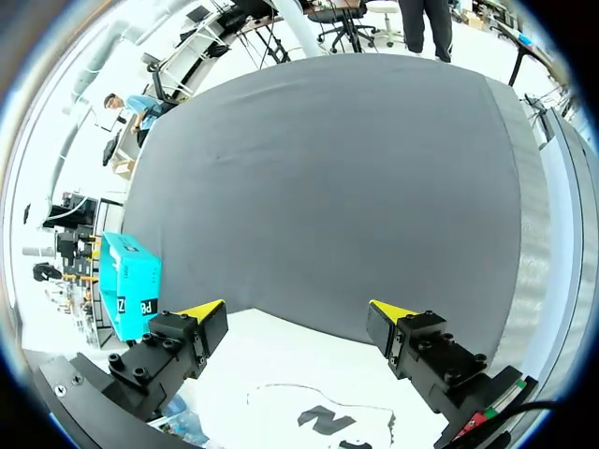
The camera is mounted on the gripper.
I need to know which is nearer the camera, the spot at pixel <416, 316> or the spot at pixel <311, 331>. The spot at pixel <416, 316>
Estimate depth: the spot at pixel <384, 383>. About 23.6 centimeters
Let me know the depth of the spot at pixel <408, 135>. About 29.3 centimeters
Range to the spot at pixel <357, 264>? About 29.9 centimeters
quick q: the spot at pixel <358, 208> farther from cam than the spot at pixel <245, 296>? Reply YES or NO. NO
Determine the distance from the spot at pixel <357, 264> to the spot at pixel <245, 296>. About 22.4 centimeters
